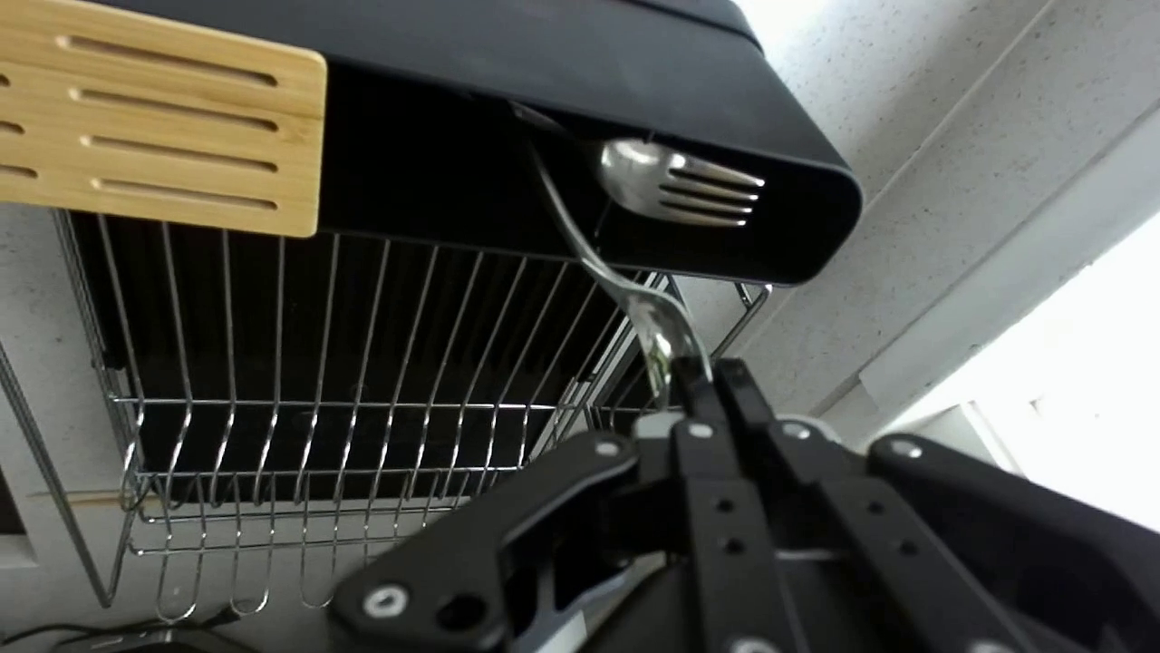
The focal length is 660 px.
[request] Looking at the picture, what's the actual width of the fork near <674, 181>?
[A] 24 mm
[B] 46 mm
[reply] A
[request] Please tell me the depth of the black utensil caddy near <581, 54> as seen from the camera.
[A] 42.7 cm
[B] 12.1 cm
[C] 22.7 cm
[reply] C
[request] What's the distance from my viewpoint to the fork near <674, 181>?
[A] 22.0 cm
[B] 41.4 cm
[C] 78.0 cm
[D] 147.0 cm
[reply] A
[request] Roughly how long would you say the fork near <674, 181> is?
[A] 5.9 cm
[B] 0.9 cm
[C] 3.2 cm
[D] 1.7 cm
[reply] A
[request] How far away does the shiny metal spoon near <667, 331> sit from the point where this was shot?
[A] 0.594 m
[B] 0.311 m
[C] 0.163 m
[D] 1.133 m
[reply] C
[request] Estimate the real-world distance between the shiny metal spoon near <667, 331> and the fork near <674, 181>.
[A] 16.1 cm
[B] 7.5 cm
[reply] B
